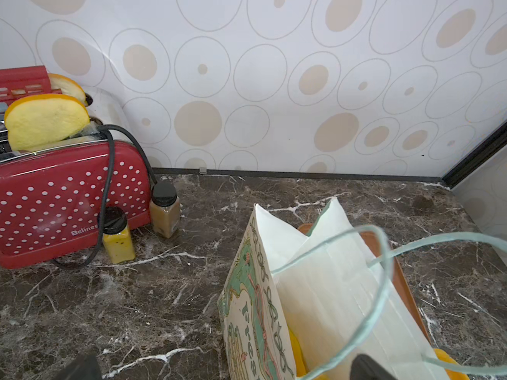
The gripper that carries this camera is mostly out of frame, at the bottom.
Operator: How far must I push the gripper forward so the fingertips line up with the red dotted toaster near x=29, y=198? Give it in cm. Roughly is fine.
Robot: 26 cm.
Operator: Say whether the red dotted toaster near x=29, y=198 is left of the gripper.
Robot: yes
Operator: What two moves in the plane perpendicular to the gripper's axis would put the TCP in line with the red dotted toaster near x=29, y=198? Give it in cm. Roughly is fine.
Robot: 26 cm to the left, then 4 cm down.
